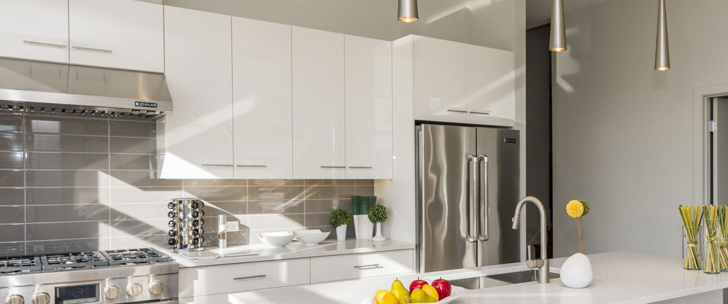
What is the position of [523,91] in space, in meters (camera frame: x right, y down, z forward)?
(1.23, -0.46, 4.51)

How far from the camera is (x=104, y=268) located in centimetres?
281

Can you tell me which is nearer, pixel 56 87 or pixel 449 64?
pixel 56 87

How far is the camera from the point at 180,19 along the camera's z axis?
11.0 ft

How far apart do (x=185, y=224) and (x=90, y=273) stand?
2.39 ft

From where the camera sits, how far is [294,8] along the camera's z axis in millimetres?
4138

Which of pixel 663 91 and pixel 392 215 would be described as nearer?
pixel 392 215

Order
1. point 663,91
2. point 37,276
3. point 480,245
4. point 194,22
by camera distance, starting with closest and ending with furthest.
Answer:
point 37,276 < point 194,22 < point 480,245 < point 663,91

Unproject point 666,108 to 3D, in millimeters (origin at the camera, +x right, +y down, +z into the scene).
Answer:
(2495, -361, 4816)

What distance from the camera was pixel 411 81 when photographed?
3924 mm

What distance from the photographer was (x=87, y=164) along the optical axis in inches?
133

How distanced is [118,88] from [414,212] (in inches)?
77.0

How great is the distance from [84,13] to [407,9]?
192 cm

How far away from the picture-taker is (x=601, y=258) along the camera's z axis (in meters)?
3.22

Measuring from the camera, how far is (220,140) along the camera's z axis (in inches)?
135

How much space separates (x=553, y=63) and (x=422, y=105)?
254 centimetres

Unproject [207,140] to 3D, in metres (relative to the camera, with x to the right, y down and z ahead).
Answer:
(-0.91, -0.07, 3.39)

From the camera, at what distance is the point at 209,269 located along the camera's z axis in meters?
3.13

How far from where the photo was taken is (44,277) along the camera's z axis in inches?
105

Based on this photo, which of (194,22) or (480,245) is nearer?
(194,22)

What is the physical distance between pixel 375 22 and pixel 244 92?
4.73 ft

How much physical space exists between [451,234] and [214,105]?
5.79ft

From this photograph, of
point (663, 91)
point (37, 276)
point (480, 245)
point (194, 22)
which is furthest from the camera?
point (663, 91)
